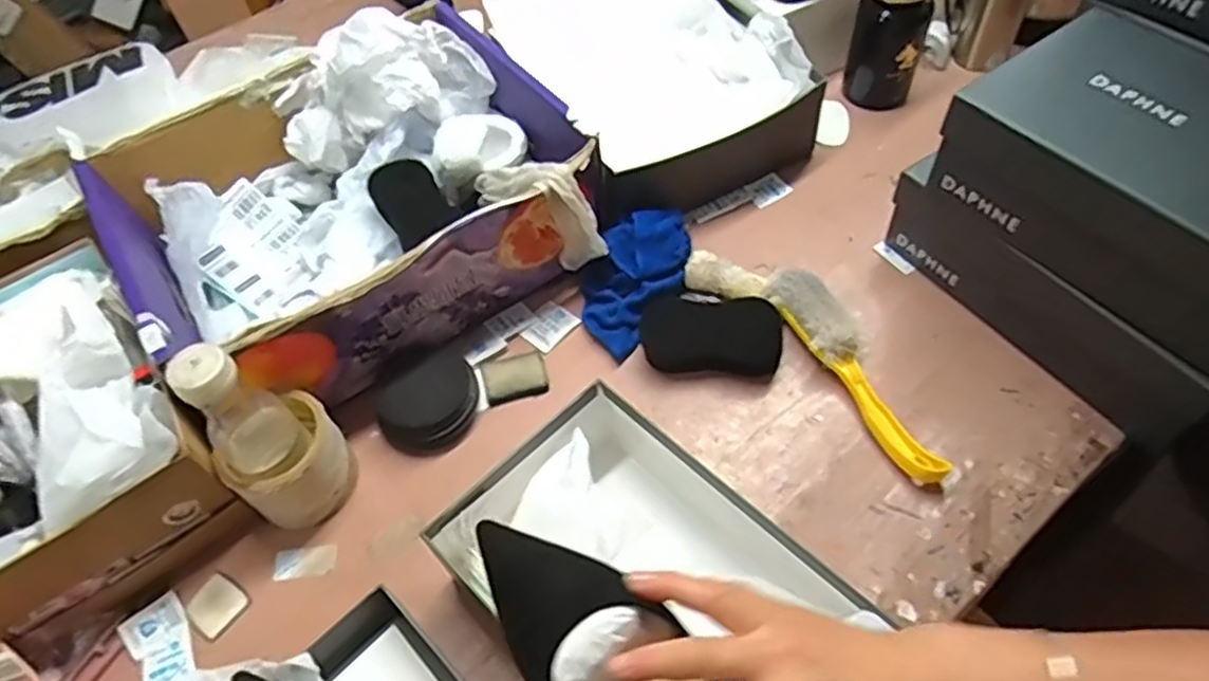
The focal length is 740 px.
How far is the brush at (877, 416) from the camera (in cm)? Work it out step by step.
Edge pixels: (781, 271), (942, 481)
Real size across the line of sight ≈ 23.2 cm
Size in pixels = √((942 − 781)² + (481 − 271)²) = 265 px
Distance from the camera = focal length × real size ÷ size in pixels = 740 × 23.2 ÷ 265 = 64.8 cm
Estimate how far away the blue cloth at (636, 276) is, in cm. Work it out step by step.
Edge pixels: (681, 214), (588, 331)
Real size across the line of sight ≈ 14.6 cm
Size in pixels = √((681 − 588)² + (331 − 214)²) = 149 px
Distance from the camera = focal length × real size ÷ size in pixels = 740 × 14.6 ÷ 149 = 72.5 cm
